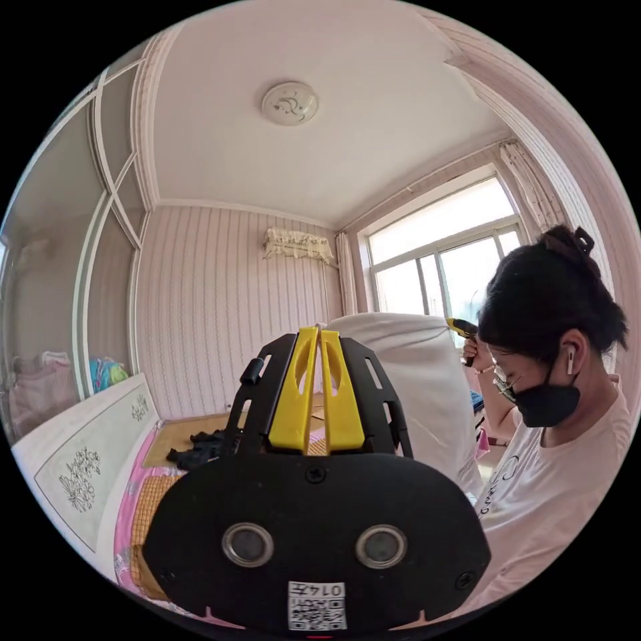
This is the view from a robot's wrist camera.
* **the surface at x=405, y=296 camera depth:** 2.79 m.
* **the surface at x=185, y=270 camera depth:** 1.88 m.
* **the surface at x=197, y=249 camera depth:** 1.96 m.
